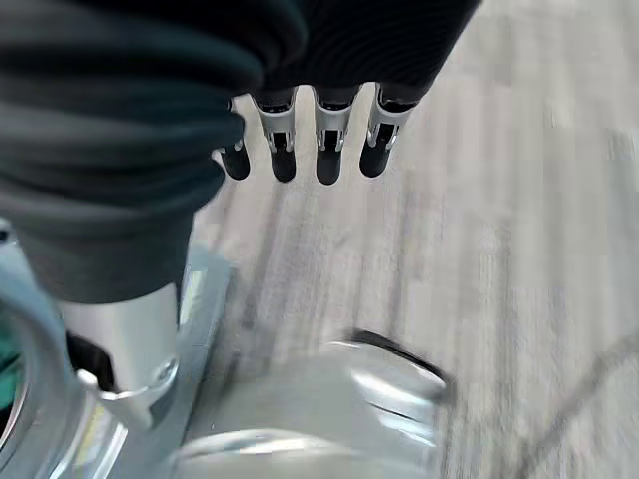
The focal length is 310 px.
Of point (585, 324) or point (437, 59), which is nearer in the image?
point (437, 59)

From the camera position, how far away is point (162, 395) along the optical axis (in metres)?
0.081

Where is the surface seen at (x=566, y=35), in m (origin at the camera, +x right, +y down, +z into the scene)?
(0.652, -0.543, 0.769)

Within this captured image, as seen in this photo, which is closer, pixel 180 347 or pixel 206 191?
pixel 206 191

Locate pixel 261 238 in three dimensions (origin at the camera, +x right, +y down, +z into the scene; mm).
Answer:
(-93, -36, 689)

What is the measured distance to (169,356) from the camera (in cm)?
7.5

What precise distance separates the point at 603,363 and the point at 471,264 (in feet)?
0.882

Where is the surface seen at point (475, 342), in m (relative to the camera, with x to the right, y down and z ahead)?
(0.315, 0.161, 0.578)

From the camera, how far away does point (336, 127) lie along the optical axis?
13.9cm

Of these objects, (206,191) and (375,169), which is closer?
(206,191)

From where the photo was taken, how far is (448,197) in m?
0.669

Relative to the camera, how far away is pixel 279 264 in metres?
0.665

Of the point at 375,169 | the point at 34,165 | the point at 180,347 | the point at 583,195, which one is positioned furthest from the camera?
the point at 583,195

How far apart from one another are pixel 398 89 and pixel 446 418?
23.96 inches

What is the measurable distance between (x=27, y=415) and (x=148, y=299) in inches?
16.22

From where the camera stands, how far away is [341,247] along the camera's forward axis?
660mm

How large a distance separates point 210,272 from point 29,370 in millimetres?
272

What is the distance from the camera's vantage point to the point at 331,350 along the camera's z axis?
0.594 metres

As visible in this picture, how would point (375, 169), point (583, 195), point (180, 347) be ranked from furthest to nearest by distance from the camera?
point (583, 195), point (180, 347), point (375, 169)

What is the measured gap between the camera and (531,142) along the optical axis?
2.259 feet

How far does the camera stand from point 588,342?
0.558 meters

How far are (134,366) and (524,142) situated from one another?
854 mm

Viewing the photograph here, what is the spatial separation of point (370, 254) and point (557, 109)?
0.546 meters
